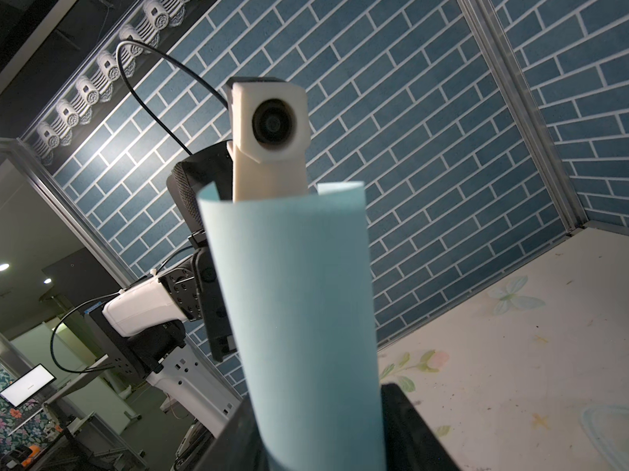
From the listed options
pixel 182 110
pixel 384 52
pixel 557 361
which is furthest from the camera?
pixel 182 110

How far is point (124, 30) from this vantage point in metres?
0.57

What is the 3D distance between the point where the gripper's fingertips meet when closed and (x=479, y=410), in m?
0.44

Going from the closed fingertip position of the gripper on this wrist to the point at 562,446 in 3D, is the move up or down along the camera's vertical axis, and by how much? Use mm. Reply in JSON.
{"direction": "down", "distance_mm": 185}

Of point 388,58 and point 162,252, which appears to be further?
point 162,252

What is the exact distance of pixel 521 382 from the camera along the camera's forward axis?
39.4 cm

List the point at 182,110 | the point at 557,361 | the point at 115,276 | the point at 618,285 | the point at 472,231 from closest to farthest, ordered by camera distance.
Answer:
the point at 557,361 < the point at 618,285 < the point at 182,110 < the point at 472,231 < the point at 115,276

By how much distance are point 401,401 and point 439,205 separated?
63.2 centimetres

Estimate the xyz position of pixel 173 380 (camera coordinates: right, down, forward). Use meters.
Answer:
(-0.209, 0.202, 0.390)

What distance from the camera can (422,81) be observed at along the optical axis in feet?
1.90

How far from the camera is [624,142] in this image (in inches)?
17.51

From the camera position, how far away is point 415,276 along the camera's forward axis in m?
0.68

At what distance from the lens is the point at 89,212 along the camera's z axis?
2.235 feet

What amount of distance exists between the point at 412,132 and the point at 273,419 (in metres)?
0.64

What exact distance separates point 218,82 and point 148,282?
45.1 cm

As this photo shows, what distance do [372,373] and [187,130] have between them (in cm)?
68.0

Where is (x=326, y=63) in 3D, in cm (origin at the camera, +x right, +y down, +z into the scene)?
(2.6, -34.2, 57.6)

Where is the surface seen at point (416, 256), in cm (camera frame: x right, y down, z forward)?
(26.1, 5.1, 67.0)

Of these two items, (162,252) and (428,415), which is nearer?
(428,415)

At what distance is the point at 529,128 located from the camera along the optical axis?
576 millimetres

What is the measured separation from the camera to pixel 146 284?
332mm

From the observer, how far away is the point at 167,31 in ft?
1.88

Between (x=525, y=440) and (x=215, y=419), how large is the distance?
1.433 ft

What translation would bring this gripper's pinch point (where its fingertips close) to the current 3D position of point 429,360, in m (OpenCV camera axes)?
(0.234, 0.186, 0.440)

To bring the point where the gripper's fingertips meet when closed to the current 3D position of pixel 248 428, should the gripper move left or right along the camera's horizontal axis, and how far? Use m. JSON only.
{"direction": "left", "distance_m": 0.020}

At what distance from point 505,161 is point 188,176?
0.68m

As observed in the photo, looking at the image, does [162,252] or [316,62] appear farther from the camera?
[162,252]
